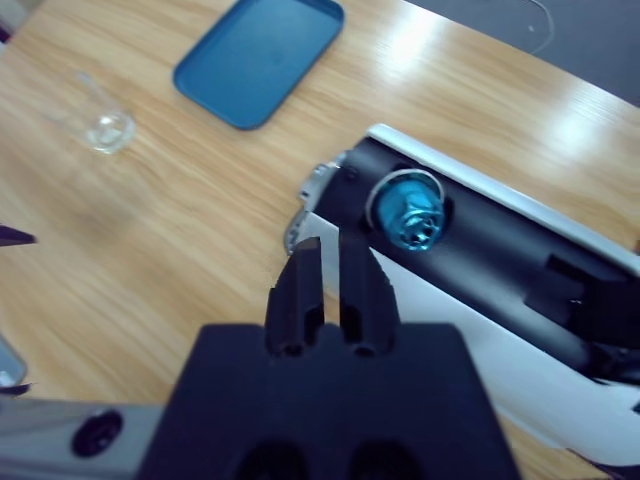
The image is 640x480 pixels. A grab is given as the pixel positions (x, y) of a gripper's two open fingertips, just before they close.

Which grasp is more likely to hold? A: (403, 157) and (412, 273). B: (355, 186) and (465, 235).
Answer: A

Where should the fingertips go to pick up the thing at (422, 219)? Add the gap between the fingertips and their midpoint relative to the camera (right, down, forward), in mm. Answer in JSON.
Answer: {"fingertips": [[400, 265], [414, 160]], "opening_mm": 54, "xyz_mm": [36, -20, 136]}

